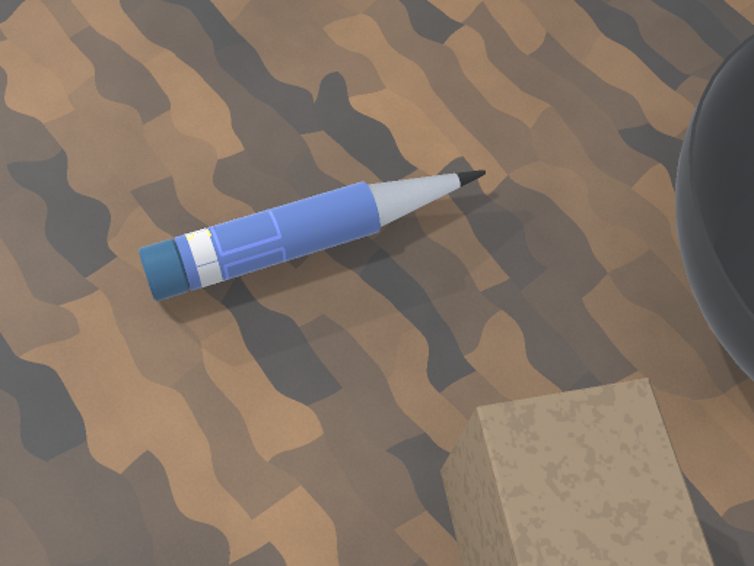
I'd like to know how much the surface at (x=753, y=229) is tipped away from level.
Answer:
0 deg
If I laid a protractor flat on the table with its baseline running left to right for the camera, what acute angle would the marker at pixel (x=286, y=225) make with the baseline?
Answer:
22 deg
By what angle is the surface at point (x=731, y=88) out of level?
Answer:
72 deg
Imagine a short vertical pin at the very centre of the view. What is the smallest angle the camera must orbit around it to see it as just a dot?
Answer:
27 deg
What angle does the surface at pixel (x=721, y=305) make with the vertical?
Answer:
10 deg
